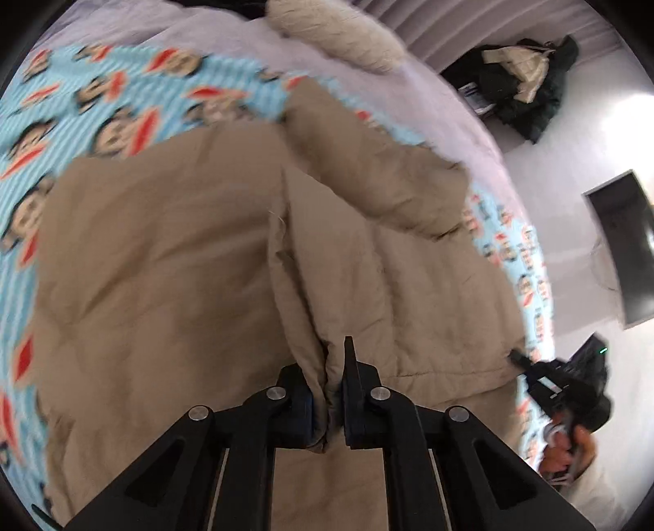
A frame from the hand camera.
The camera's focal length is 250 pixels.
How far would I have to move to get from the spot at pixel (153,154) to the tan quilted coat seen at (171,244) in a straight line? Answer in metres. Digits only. 0.080
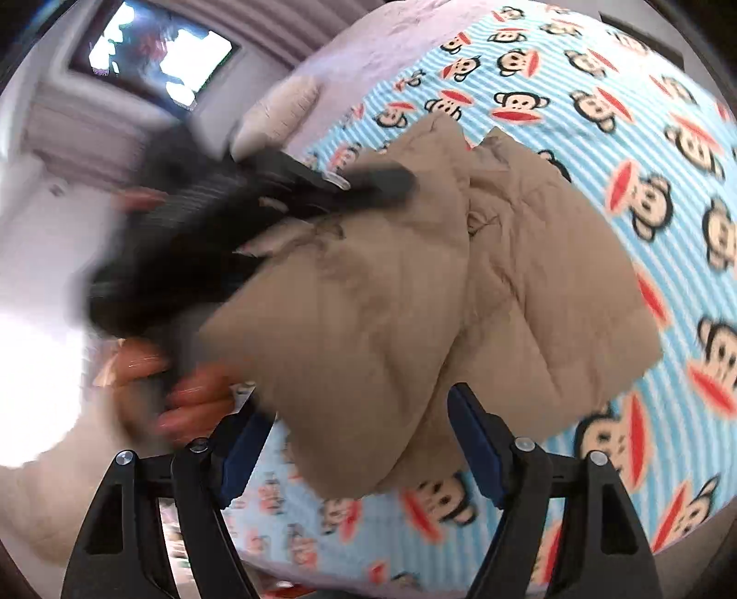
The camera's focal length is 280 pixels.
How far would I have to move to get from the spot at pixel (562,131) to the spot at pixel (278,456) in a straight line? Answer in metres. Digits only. 0.557
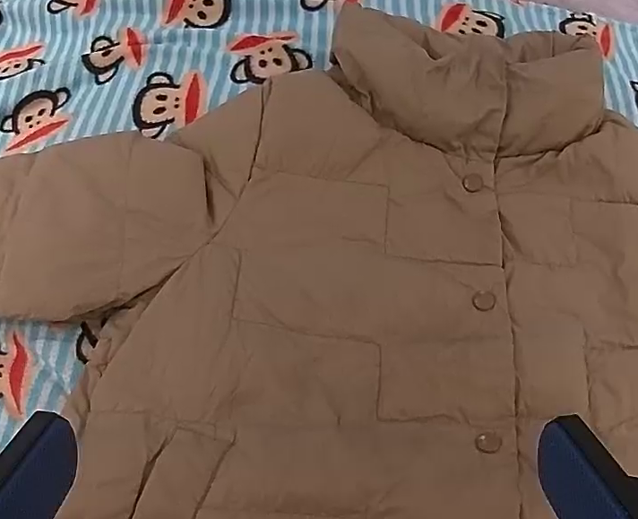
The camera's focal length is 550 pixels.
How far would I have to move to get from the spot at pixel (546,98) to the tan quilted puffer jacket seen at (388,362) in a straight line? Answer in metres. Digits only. 0.256
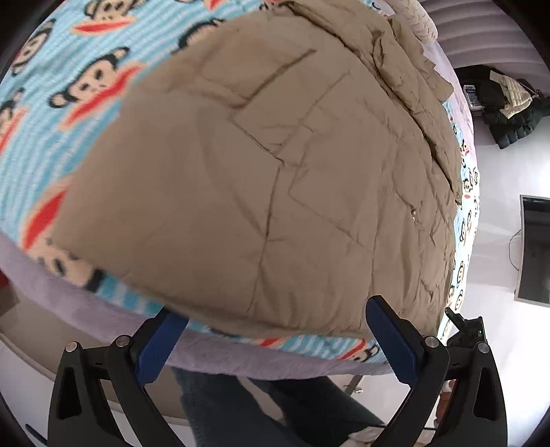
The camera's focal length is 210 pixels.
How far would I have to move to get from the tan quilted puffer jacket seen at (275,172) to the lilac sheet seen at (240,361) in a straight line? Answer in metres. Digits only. 0.147
